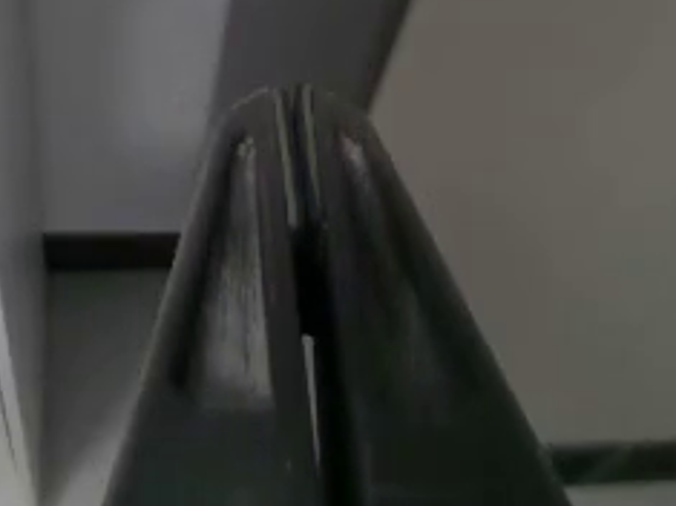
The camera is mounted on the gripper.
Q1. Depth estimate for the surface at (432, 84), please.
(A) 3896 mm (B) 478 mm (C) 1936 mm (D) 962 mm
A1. (B) 478 mm

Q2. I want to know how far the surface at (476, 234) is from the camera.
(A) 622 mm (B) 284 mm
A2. (A) 622 mm

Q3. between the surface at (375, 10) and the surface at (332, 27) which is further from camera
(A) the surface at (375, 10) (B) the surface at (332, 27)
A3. (B) the surface at (332, 27)

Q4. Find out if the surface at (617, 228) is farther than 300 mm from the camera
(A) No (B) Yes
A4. (B) Yes

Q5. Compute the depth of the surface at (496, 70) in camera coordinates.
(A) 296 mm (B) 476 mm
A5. (B) 476 mm

